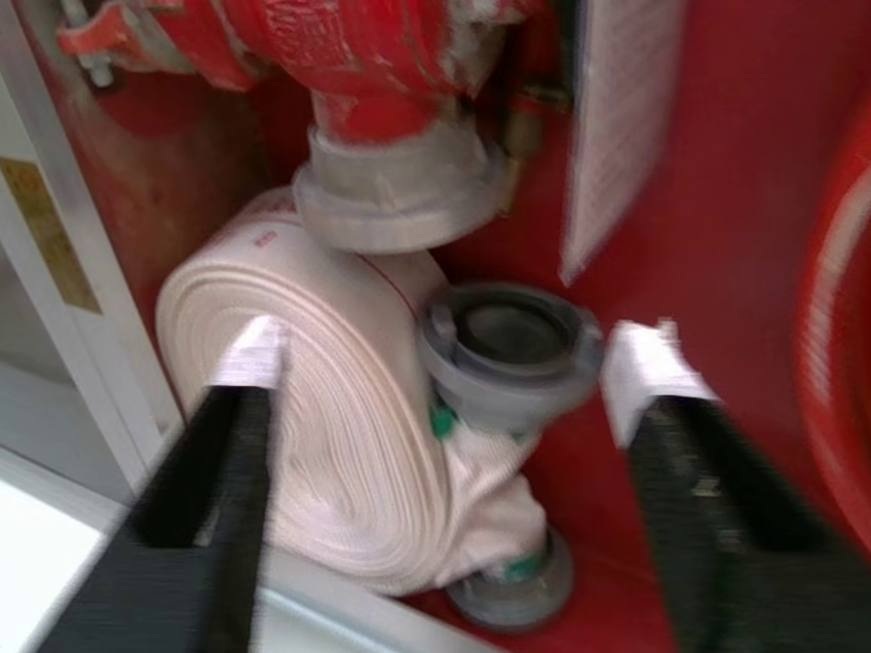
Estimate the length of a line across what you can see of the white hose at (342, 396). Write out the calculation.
Physical size ≈ 28.4 cm
Edges: (242, 211), (444, 584)
Size in pixels = √((444 − 242)² + (584 − 211)²) = 424 px
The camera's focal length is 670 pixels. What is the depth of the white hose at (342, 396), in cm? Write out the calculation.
Depth = focal length × physical size / size in pixels = 670 × 28.4 / 424 = 44.9 cm
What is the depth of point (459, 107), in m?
0.30
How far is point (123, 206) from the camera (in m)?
0.38
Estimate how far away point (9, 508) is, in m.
0.72
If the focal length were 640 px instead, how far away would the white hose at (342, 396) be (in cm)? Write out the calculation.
Depth = focal length × physical size / size in pixels = 640 × 28.4 / 424 = 42.9 cm
